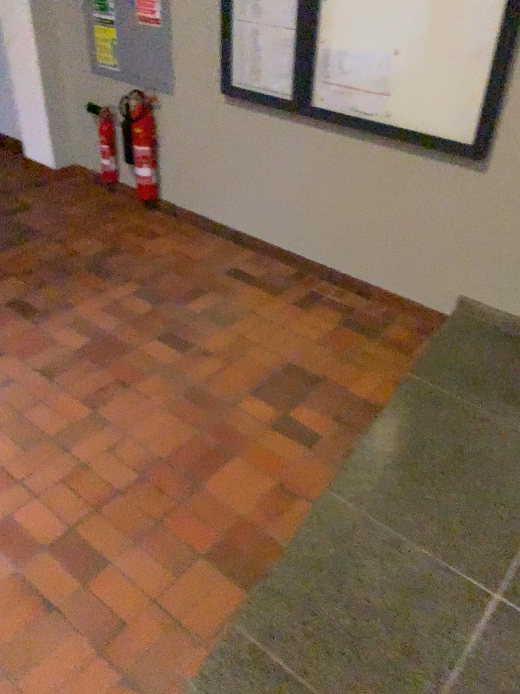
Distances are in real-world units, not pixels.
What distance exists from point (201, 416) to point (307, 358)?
615 millimetres

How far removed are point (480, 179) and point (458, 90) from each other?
0.39 metres

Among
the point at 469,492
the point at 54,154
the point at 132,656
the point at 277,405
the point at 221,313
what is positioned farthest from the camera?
the point at 54,154

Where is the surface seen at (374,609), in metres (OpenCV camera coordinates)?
(0.31, 0.71, 1.62)

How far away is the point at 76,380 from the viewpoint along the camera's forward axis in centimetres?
261

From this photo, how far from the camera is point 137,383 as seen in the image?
2.60 m

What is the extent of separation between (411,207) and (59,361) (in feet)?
5.95

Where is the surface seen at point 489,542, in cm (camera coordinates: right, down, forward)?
(69, 59, 181)

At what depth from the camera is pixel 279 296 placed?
10.5 feet

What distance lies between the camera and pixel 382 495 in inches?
76.6

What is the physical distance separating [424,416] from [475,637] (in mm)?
853

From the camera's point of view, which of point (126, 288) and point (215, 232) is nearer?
point (126, 288)

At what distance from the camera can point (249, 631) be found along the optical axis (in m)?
1.56

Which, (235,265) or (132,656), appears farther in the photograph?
(235,265)

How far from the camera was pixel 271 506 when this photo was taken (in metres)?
2.09

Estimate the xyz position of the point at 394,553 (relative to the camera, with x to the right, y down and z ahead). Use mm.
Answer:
(395, 608, 1763)

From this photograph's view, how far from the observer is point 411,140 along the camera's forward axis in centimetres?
273

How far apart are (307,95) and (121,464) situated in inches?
79.0

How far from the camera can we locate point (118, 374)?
264 centimetres

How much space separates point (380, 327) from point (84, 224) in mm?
2073

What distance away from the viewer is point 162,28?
3.45 metres

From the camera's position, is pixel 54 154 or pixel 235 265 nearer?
pixel 235 265

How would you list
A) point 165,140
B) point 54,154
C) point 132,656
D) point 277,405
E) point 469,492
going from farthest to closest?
point 54,154, point 165,140, point 277,405, point 469,492, point 132,656
